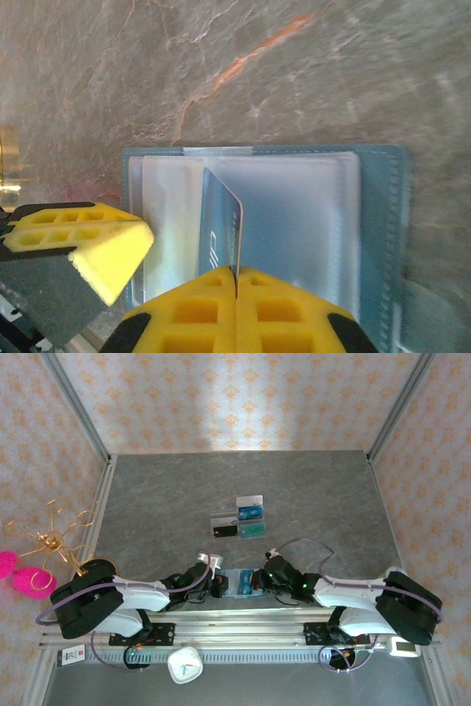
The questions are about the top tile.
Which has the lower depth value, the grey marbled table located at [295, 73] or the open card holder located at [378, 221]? The open card holder.
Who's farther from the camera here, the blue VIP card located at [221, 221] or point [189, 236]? Point [189, 236].
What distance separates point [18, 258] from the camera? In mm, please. 119 millimetres.
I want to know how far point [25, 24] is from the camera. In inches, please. 13.4 inches.
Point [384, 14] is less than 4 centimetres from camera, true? No.
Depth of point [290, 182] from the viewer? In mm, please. 111 millimetres.
